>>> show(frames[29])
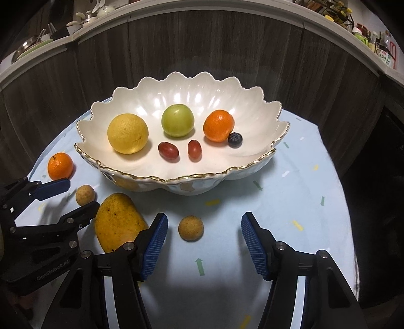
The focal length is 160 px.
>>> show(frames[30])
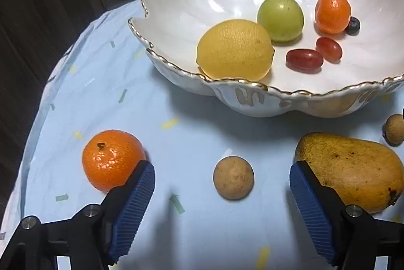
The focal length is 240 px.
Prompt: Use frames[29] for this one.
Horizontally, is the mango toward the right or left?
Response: Left.

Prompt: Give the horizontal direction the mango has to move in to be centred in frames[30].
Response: Left.

